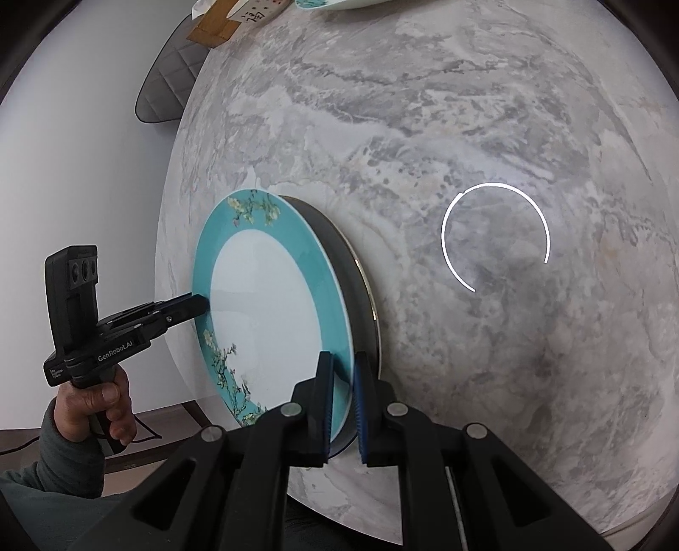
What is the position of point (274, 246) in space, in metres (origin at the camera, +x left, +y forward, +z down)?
(0.041, 0.162, -0.031)

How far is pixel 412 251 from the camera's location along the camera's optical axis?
123 millimetres

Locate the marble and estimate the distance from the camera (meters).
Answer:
(494, 237), 0.099 meters

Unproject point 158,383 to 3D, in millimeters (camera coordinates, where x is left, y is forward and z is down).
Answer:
(714, 800, 353)

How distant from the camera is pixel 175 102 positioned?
0.555 m

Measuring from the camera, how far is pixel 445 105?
0.340ft

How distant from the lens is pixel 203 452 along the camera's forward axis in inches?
2.12

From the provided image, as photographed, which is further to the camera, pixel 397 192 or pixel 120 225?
pixel 120 225

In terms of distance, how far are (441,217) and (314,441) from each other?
10.8cm

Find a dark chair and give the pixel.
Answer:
(169, 80)

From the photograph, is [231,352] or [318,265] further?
[231,352]

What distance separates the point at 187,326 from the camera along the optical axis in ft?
1.026

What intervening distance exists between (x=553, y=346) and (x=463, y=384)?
0.155ft

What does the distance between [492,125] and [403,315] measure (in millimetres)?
109

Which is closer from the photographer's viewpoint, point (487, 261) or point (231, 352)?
point (487, 261)

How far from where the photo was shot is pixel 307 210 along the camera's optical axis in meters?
0.150

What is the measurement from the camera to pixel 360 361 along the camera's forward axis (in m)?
0.108

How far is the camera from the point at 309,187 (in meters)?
0.163

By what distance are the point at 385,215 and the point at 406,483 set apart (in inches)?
4.74
